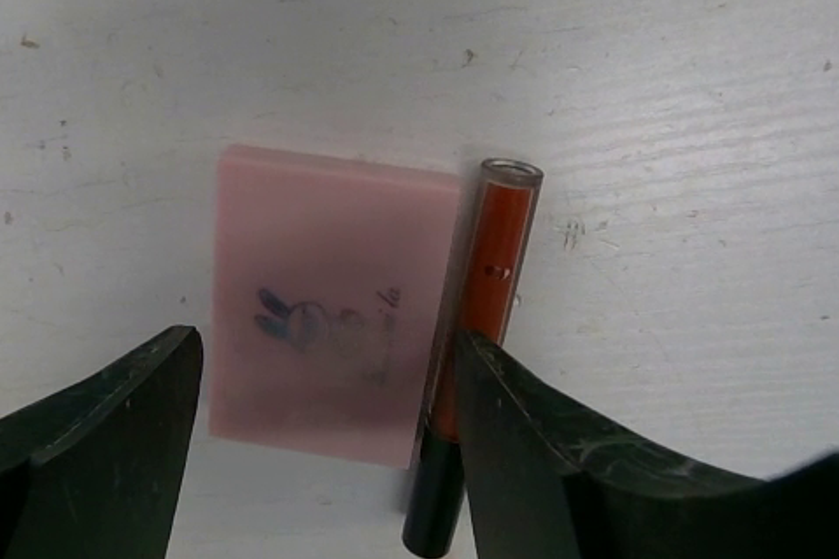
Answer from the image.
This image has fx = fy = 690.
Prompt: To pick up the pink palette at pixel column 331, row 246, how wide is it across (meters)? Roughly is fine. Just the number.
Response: 0.05

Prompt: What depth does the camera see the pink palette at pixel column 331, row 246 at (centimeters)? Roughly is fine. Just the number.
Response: 15

